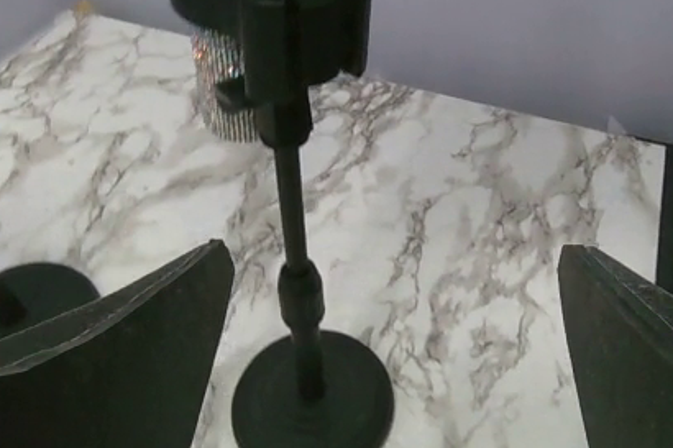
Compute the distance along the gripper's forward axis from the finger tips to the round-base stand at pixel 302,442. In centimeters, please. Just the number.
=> 5.6
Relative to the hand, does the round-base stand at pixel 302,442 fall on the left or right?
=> left
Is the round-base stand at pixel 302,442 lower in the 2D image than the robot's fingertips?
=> Yep
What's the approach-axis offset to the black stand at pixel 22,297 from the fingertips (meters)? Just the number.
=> 0.157
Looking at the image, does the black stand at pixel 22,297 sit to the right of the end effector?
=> Nope
